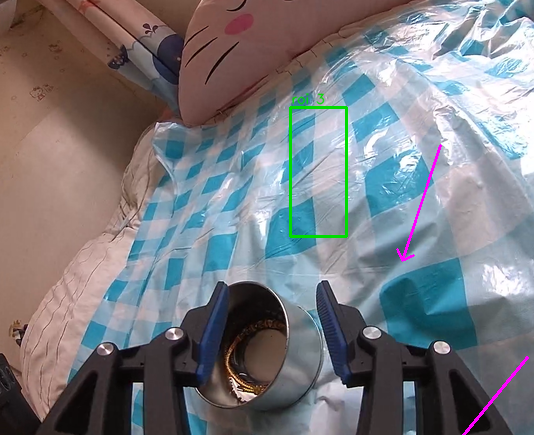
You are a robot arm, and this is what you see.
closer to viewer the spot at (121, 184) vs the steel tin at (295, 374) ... The steel tin at (295, 374)
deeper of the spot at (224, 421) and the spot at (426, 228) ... The spot at (224, 421)
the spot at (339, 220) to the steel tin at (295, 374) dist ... 4.9 inches
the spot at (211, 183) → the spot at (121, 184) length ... 23.8 inches
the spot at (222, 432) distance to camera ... 5.6 inches
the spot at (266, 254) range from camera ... 9.2 inches
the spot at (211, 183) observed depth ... 19.5 inches
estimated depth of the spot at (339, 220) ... 7.6 inches
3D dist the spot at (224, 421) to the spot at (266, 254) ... 6.6 inches
